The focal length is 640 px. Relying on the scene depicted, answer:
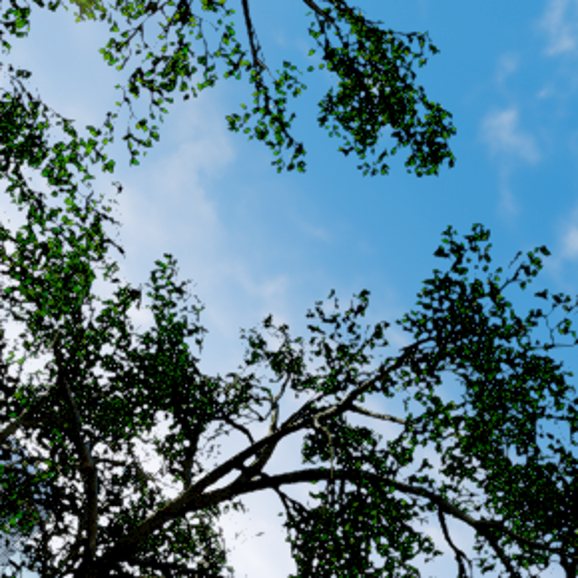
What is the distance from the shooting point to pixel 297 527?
12.4 m

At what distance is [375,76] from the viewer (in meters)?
17.8

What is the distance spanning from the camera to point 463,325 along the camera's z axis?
964 cm

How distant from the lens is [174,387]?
13494 millimetres

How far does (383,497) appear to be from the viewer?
1482 cm

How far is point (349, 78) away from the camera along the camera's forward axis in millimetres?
20141

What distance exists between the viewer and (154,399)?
554 inches

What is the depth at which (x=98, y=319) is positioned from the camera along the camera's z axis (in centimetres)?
1013

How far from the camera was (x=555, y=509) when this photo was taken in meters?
24.1
